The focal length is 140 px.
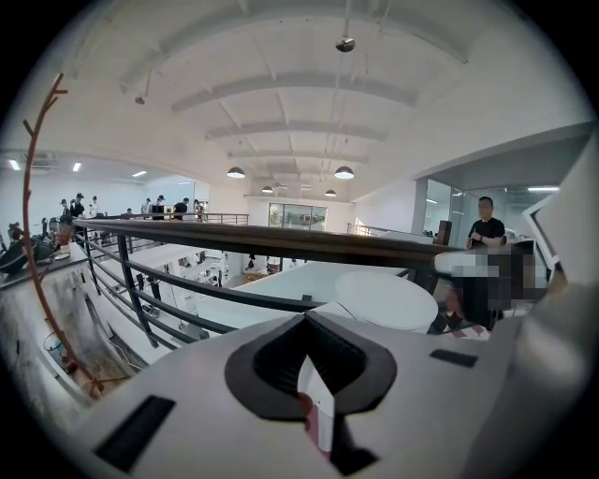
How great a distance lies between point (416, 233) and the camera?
2.64 meters

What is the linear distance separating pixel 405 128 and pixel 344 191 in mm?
3712

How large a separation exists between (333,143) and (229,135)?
128.04 inches

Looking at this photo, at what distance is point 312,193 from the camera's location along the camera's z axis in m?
6.17

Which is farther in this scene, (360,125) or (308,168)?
(308,168)

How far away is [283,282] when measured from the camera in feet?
6.66

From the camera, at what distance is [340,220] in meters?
5.96

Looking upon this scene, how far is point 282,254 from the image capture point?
1.216 ft

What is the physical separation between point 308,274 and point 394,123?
161.91 inches

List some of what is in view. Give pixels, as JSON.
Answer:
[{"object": "white tea bag", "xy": [318, 403]}]

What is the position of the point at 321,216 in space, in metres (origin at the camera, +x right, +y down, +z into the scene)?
(0.820, -1.149, 6.101)

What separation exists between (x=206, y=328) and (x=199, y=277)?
537.3 cm

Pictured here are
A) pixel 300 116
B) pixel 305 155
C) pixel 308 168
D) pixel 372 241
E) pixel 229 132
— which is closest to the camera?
pixel 372 241

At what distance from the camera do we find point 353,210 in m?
5.87

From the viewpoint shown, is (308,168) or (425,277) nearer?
(425,277)

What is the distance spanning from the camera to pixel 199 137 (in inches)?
125.26

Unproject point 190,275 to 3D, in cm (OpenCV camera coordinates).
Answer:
(-380.2, 111.0, 401.7)

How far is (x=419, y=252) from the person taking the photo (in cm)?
33.8
